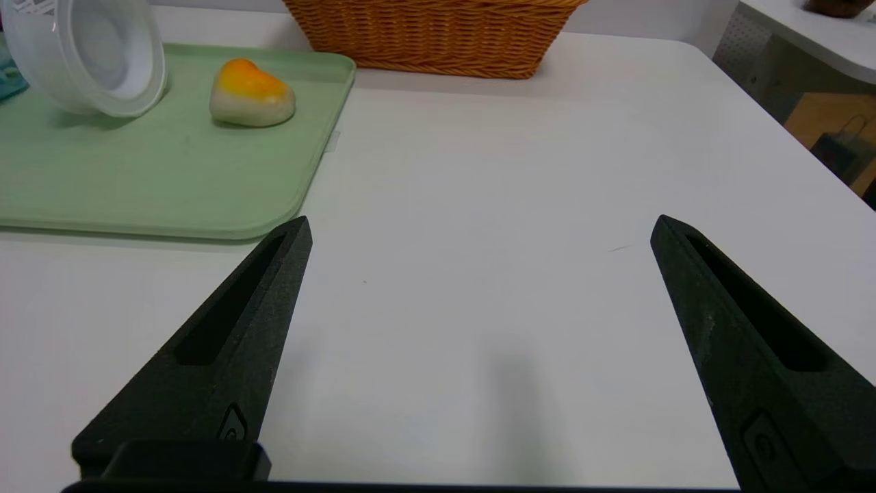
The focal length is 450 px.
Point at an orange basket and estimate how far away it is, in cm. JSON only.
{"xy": [438, 34], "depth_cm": 41.0}
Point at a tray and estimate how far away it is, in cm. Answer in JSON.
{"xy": [157, 185], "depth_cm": 29.0}
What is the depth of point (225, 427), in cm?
7.1
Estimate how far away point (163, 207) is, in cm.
27.4
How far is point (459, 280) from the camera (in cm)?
24.5
